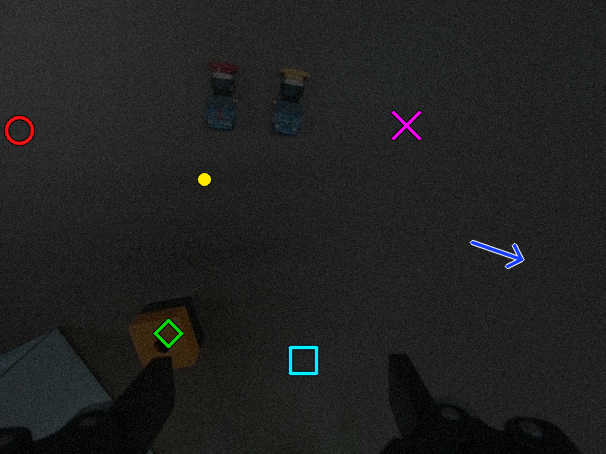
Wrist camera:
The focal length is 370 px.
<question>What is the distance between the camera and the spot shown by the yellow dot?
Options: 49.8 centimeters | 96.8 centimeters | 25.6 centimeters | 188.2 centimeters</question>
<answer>49.8 centimeters</answer>
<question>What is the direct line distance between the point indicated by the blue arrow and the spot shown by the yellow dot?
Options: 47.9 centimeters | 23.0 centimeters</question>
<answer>47.9 centimeters</answer>
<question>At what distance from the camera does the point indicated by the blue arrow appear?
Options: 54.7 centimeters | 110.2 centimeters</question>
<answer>54.7 centimeters</answer>
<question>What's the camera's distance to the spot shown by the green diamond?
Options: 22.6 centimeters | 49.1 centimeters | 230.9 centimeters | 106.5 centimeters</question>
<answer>49.1 centimeters</answer>
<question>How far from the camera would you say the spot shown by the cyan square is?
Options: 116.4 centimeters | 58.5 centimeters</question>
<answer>58.5 centimeters</answer>
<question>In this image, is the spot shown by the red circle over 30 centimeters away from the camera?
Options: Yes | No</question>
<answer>Yes</answer>
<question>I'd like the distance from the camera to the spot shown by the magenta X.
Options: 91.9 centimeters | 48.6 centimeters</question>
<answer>48.6 centimeters</answer>
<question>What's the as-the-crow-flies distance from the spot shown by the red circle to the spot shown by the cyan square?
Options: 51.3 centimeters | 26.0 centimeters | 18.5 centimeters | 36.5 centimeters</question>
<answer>51.3 centimeters</answer>
